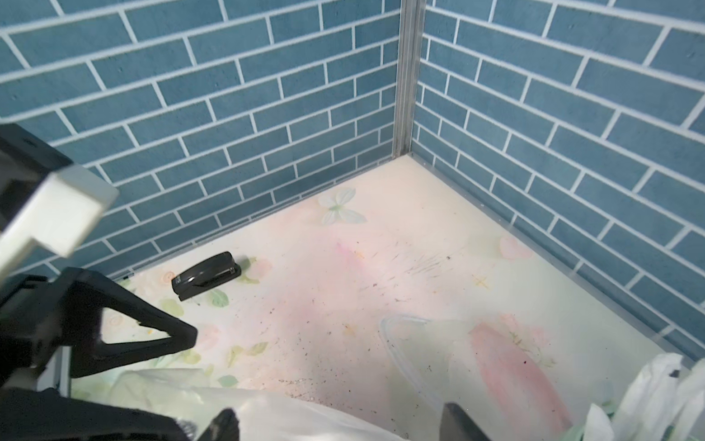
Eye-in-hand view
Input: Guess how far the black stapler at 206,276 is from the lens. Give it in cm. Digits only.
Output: 47.5
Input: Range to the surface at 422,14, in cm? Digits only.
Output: 59.2
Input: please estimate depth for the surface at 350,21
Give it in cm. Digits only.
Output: 55.3
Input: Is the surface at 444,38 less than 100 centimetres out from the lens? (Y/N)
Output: Y
